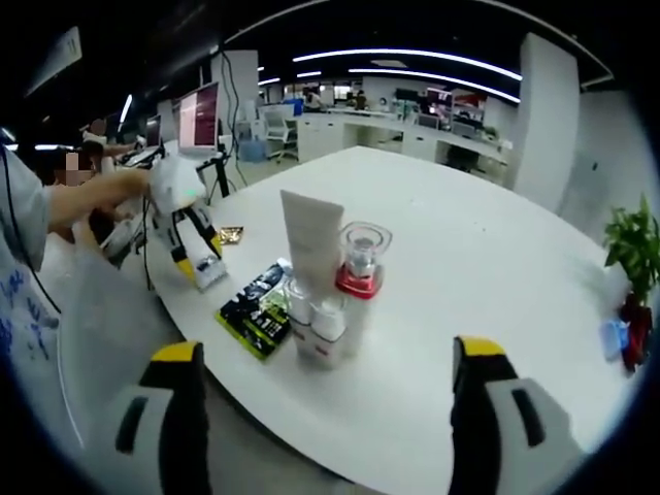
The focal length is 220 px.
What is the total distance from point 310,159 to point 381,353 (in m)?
3.048

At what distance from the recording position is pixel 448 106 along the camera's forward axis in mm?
3205

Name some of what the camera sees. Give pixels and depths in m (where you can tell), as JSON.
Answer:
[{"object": "red collar", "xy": [362, 270], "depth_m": 0.169}, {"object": "white tube", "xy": [310, 239], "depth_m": 0.180}, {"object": "potted plant", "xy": [631, 248]}, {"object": "sachet", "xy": [209, 271], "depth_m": 0.334}]

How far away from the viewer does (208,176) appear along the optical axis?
1.756m

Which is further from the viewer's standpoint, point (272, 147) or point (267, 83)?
point (267, 83)

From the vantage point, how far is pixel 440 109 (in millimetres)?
3272

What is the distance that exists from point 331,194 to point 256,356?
18.71 inches

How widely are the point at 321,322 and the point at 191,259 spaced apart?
0.350 metres

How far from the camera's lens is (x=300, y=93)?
14.570ft

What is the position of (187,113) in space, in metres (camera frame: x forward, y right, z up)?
(0.570, -0.529, 0.497)

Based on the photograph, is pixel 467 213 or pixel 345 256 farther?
pixel 467 213

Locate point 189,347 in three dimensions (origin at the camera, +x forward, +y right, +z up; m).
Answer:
(0.087, -0.072, -0.052)

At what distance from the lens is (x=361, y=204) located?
0.556 metres

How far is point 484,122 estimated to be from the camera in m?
3.254

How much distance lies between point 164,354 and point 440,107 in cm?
485.2

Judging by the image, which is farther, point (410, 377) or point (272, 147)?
point (272, 147)

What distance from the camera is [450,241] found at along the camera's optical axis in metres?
0.428

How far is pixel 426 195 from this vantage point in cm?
61.6
